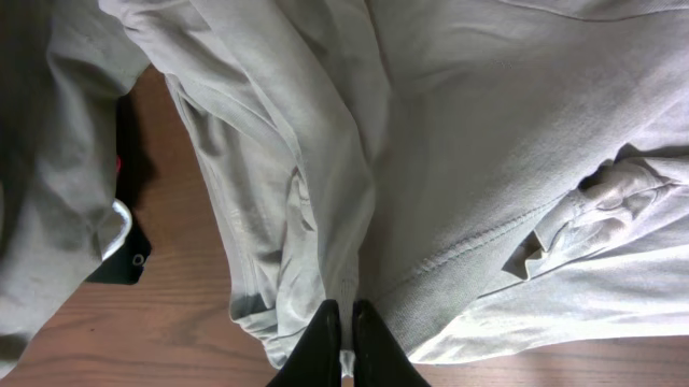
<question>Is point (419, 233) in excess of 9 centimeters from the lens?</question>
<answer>Yes</answer>
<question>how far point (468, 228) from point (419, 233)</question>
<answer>2.2 centimeters</answer>
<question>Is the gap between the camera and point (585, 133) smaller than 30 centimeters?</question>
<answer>Yes</answer>
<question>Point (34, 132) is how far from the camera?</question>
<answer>16.6 centimeters</answer>
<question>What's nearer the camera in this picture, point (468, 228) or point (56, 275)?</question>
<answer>Point (468, 228)</answer>
